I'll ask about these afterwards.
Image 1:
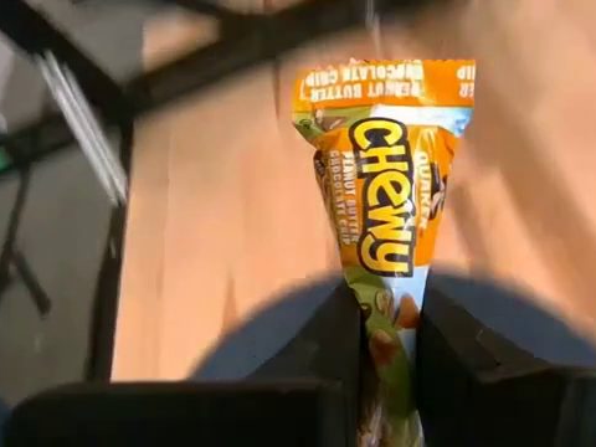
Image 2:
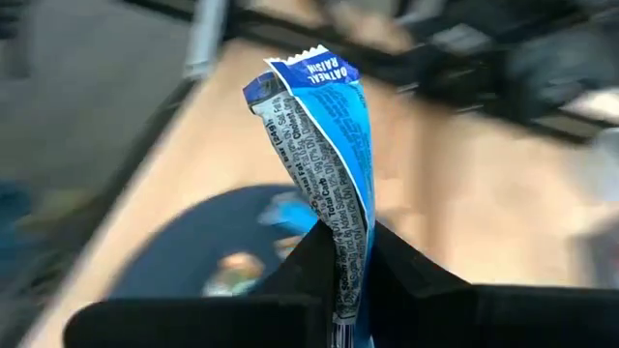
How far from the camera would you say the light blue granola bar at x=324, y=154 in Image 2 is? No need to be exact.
about 3 inches
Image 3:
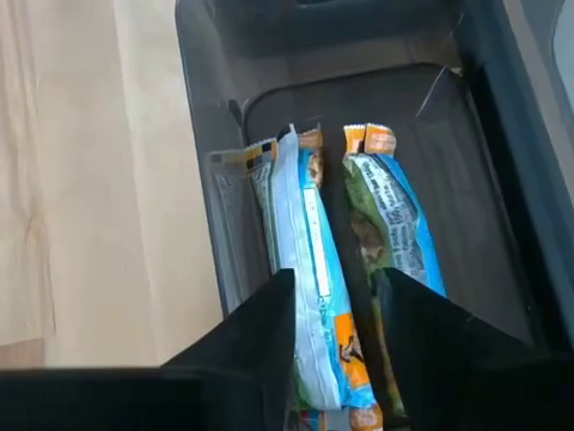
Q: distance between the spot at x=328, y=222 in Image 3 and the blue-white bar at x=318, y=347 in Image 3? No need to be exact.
about 2 inches
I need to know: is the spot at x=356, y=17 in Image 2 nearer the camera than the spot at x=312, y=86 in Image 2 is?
no
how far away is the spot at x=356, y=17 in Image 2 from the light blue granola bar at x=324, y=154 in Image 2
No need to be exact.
about 23 inches
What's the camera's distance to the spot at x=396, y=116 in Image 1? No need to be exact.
about 3 inches
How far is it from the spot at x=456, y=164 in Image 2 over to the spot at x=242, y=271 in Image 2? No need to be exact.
about 13 inches
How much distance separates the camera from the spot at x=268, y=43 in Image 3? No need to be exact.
about 8 inches
